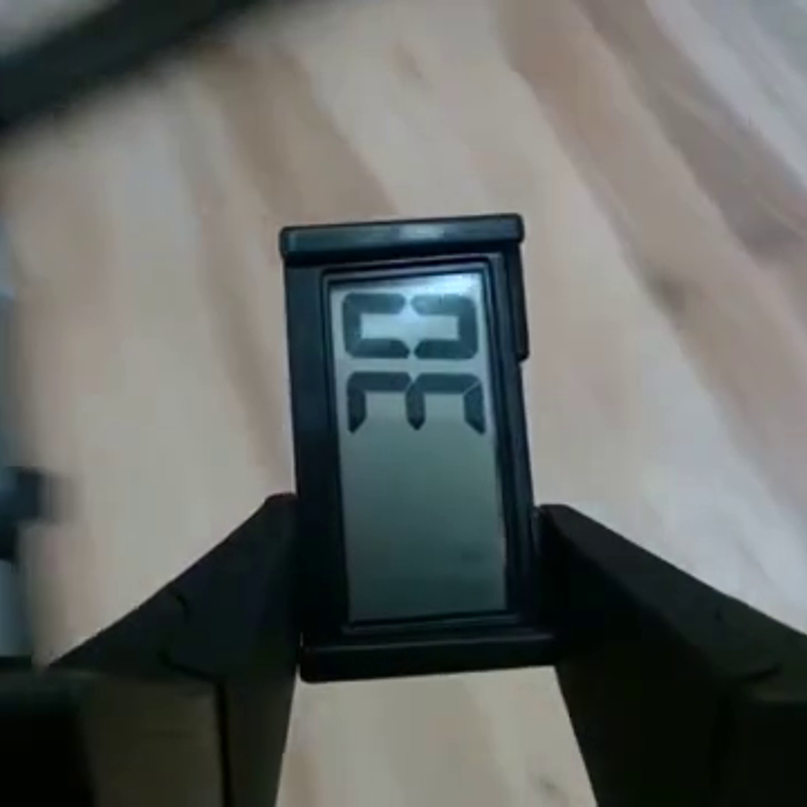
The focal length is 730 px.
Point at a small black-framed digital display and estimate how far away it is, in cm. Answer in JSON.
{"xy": [409, 444], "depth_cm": 10.4}
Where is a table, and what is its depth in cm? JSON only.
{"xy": [758, 337], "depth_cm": 29.8}
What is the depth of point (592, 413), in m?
0.305
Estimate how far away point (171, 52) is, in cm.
44.3
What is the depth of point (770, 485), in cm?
27.8
